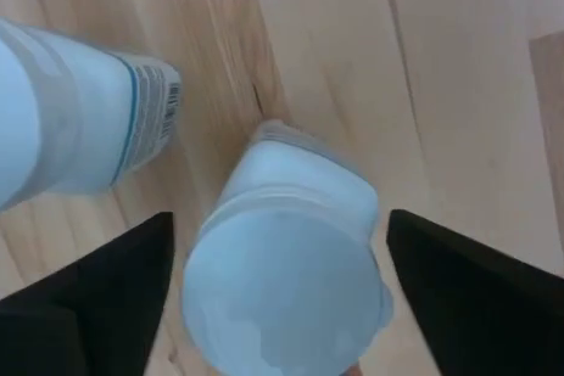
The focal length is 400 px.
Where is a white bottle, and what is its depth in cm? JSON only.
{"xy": [288, 303], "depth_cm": 7.2}
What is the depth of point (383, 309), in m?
0.073
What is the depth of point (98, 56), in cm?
9.3
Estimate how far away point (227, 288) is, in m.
0.072
